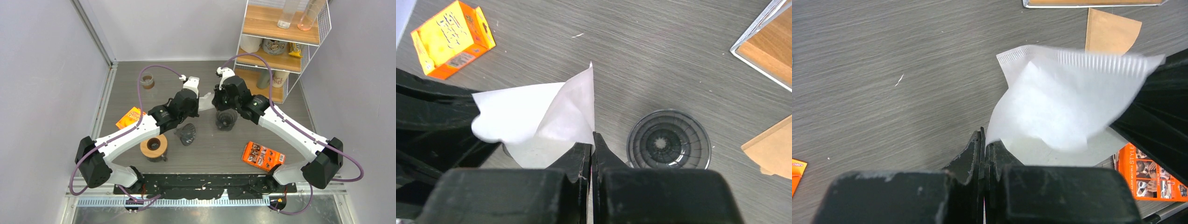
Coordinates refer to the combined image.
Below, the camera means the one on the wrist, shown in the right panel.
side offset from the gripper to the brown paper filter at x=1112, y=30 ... 9.8in right
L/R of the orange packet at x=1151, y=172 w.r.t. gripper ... right
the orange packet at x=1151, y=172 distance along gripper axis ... 2.4in
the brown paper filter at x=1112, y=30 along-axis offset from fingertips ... 11.9in
